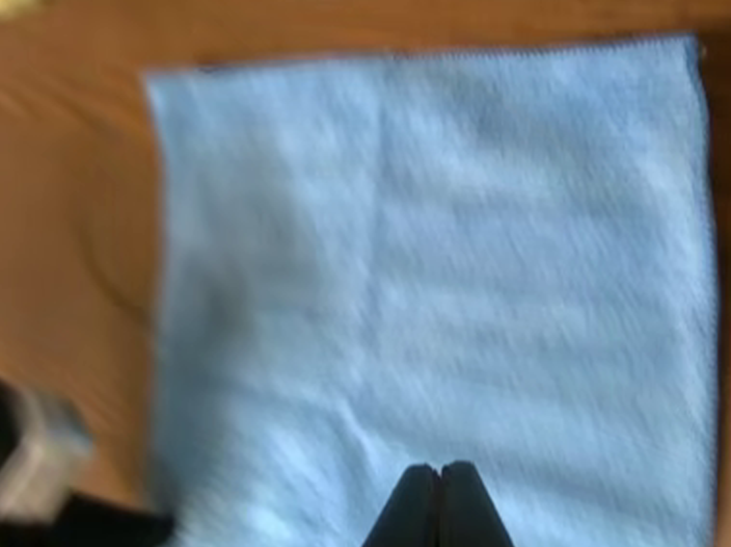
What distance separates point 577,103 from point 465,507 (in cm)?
19.9

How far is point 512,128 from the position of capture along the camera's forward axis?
0.25 metres

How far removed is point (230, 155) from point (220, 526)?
0.20 m

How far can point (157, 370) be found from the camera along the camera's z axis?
14.83 inches

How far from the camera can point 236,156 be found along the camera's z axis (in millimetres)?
344

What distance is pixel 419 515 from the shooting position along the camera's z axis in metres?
0.08

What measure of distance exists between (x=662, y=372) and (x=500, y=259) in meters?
0.08

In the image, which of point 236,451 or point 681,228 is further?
point 236,451

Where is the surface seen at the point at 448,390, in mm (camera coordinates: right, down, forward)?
(36, 50, 268)

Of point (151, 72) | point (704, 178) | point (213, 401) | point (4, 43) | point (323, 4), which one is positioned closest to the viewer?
point (704, 178)

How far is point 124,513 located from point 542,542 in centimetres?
22.7

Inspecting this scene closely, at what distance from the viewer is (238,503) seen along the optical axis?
33.6 centimetres

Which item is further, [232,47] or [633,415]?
[232,47]

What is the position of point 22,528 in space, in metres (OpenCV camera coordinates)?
(-0.158, 0.119, 0.306)

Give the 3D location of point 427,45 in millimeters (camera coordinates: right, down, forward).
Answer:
(28, -103, 280)

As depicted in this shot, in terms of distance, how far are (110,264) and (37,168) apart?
10.7cm

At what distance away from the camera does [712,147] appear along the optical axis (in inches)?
8.34

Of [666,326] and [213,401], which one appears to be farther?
[213,401]

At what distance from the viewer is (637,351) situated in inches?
8.76

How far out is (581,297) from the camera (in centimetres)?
23.5

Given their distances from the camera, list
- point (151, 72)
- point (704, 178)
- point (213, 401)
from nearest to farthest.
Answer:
point (704, 178) → point (213, 401) → point (151, 72)

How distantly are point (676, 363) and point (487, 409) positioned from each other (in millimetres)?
78

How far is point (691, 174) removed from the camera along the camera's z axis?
0.21 m
